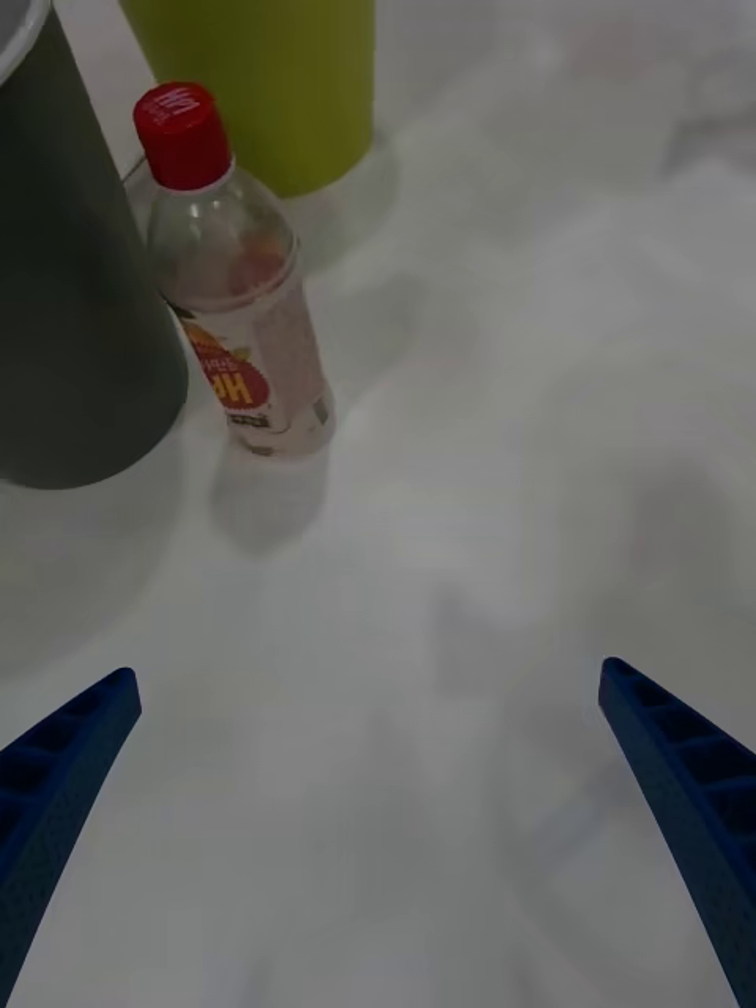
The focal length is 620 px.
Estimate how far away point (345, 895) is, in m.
0.299
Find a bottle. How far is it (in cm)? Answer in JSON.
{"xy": [238, 284], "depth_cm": 26.1}
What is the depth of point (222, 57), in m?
0.388
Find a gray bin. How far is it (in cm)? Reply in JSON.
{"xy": [65, 301], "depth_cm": 27.9}
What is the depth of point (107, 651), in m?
0.354
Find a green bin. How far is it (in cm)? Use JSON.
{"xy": [268, 77], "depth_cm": 40.2}
